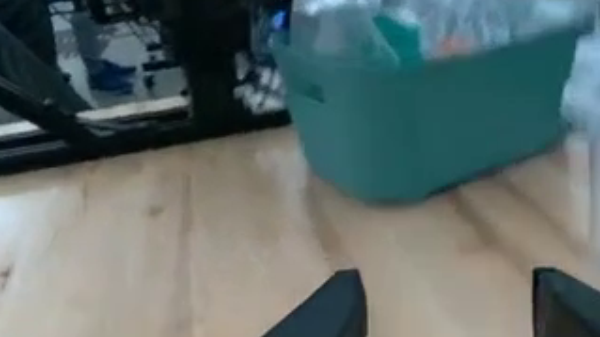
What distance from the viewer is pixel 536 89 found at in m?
0.505

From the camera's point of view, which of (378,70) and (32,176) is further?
(32,176)

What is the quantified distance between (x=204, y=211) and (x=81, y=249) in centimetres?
9.7

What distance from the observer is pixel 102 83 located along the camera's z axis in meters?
3.633

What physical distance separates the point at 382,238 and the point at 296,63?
151 millimetres

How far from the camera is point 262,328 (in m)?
0.371

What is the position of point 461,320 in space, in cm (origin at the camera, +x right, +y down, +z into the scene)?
(9.5, 8.9, 34.4)

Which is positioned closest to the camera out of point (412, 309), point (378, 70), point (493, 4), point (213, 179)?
point (412, 309)

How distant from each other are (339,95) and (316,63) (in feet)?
0.093

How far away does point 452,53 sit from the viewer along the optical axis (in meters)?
0.472

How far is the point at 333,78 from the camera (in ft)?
1.475

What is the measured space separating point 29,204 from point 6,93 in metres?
0.117

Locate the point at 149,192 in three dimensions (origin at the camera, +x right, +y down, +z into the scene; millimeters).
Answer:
(-134, 23, 581)

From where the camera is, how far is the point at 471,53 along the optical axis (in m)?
0.462

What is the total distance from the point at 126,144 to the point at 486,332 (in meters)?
0.461

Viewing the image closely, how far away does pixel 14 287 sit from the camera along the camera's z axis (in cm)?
46.4

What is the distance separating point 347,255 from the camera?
17.02 inches

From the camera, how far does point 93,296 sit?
43.4cm

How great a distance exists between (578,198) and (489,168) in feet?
0.287

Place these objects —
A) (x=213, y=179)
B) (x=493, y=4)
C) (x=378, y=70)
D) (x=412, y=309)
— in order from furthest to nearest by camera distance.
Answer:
(x=213, y=179) > (x=493, y=4) > (x=378, y=70) > (x=412, y=309)

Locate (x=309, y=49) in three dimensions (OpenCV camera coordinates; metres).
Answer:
(0.009, -0.090, 0.475)

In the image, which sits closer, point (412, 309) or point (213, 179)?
point (412, 309)

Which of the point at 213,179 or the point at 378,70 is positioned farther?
the point at 213,179
